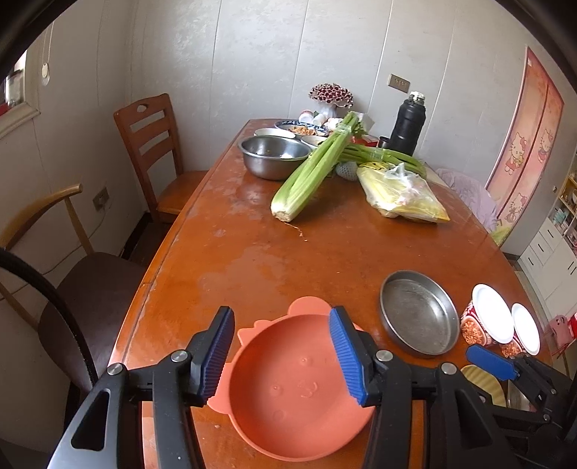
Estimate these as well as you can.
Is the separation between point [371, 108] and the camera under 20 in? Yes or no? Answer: No.
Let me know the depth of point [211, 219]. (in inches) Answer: Approx. 14.2 in.
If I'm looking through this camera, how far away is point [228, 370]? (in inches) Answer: Approx. 6.5 in.
